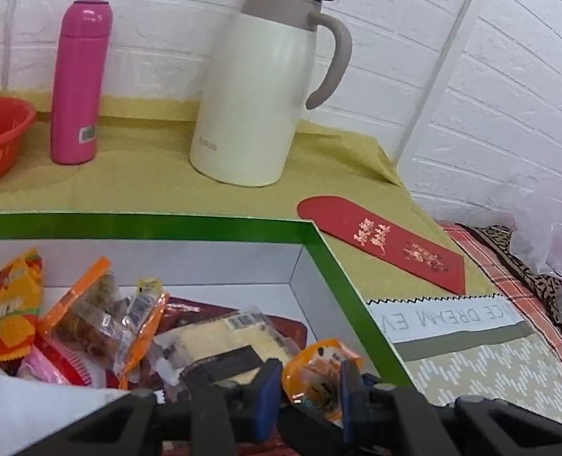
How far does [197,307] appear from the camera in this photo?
266 millimetres

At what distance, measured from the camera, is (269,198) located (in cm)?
50.4

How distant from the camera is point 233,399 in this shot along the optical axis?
3.89 inches

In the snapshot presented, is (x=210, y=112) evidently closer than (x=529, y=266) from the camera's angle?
Yes

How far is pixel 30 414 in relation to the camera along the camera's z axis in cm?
13.3

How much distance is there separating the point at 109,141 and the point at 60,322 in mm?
348

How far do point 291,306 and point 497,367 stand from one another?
216 mm

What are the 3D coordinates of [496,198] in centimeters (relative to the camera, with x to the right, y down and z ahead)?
(51.9, -8.2, 87.1)

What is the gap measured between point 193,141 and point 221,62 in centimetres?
11.6

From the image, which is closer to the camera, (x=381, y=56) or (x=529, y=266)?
(x=381, y=56)

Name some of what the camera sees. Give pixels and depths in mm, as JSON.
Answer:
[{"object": "green-rimmed cardboard box", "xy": [137, 224], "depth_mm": 278}, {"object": "patterned tabletop", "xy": [484, 371], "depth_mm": 329}]

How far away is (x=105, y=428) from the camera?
0.258 feet

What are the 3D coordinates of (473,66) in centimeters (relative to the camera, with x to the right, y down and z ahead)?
(34.5, -31.3, 63.7)

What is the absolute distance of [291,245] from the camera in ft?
1.104

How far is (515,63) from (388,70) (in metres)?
0.301

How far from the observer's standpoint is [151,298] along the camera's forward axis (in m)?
0.244

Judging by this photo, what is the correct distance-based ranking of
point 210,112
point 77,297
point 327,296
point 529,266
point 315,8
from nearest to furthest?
point 77,297 → point 327,296 → point 315,8 → point 210,112 → point 529,266

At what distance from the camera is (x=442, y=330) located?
14.26 inches
